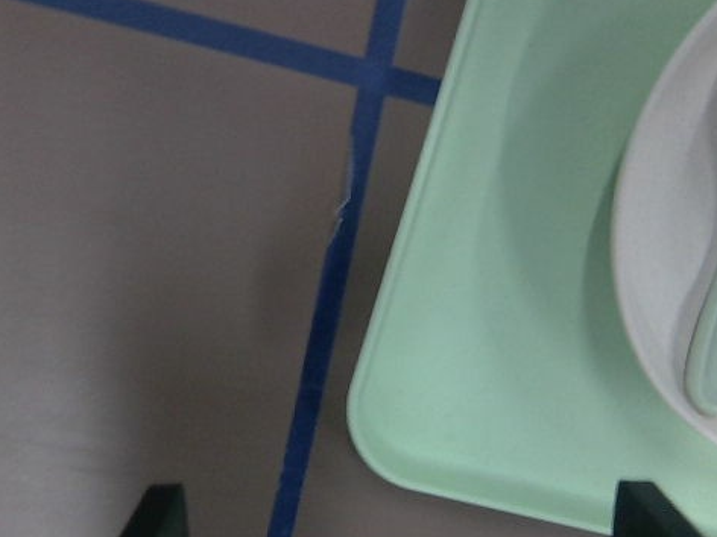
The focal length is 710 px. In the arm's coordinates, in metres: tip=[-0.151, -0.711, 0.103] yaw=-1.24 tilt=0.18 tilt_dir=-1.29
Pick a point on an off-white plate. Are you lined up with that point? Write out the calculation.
Off-white plate: pixel (679, 181)
Where the gripper would land: (335, 379)
Offset right in the picture ≈ 0.120 m
Offset up in the picture ≈ 0.068 m
Picture right, in the arm's axes = (cos(yaw), sin(yaw)) = (cos(-1.24), sin(-1.24)) = (0.325, -0.946)
Picture up, in the arm's axes = (-sin(yaw), cos(yaw)) = (0.946, 0.325)
Move = offset right * picture right + offset up * picture up = 0.120 * (0.325, -0.946) + 0.068 * (0.946, 0.325) = (0.103, -0.091) m
Goal = tip + move = (-0.151, -0.711) + (0.103, -0.091) = (-0.048, -0.802) m
Length of the move = sqrt(0.103^2 + (-0.091)^2) = 0.137 m
Lined up (within 0.02 m)? 0.137 >= 0.02, so no
